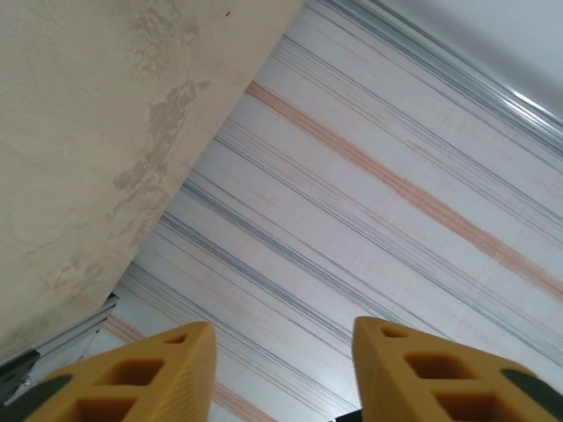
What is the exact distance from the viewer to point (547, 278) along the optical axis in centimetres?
66.9

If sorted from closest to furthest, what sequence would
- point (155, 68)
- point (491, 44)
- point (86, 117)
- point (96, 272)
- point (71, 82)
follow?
point (71, 82) < point (86, 117) < point (155, 68) < point (96, 272) < point (491, 44)

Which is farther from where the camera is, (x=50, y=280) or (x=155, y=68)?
(x=50, y=280)

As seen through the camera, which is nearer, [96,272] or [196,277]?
[96,272]

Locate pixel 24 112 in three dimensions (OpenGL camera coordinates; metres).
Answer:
(-0.156, 0.060, -0.209)

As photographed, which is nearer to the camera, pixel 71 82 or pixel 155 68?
pixel 71 82

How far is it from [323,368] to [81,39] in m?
0.641

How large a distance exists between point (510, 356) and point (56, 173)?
80.9 cm

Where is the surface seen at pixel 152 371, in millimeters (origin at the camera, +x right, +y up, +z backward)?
(-27, -34, -72)

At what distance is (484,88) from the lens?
0.661m

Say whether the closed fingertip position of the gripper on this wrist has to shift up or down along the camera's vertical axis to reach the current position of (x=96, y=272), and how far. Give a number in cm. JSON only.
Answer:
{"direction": "down", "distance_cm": 4.9}

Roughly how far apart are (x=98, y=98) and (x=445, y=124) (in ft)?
2.034

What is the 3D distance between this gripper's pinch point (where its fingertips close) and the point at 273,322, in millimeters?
593

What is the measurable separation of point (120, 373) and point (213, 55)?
394 mm

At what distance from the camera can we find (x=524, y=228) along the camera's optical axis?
66.7 centimetres

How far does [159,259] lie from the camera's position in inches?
25.78

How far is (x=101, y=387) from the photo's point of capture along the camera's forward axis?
6.1 centimetres

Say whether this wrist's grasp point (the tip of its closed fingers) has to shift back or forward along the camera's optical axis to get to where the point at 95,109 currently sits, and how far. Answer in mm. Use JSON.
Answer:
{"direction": "forward", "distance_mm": 174}

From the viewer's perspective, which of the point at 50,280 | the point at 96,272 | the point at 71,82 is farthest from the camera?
the point at 96,272

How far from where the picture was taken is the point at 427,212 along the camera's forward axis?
66.5cm

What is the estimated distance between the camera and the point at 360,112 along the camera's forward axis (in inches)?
26.19

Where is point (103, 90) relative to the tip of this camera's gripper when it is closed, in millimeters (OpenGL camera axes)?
(-136, 127, -169)

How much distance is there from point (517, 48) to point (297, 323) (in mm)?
648

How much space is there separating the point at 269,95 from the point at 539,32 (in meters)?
0.465

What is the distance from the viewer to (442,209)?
0.665 m

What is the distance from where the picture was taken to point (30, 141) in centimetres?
22.7

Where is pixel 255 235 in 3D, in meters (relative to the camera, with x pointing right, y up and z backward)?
(-0.044, -0.046, -0.659)
